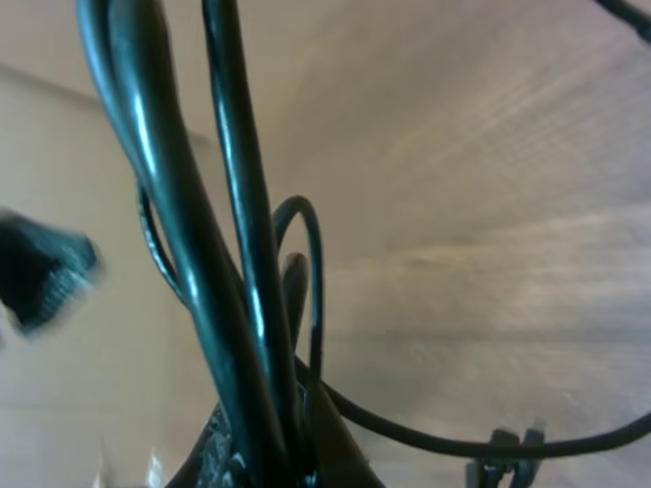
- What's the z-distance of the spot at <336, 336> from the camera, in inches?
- Around 19.3 in.
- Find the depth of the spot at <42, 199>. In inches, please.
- The camera is 33.7 in from the spot at <42, 199>.
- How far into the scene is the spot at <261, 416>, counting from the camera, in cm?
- It's about 6.4 cm away.
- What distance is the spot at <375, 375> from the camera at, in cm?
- 43.0 cm, roughly.
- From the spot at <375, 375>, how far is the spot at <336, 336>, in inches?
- Estimated: 2.9 in.
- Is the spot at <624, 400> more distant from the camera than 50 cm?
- nope
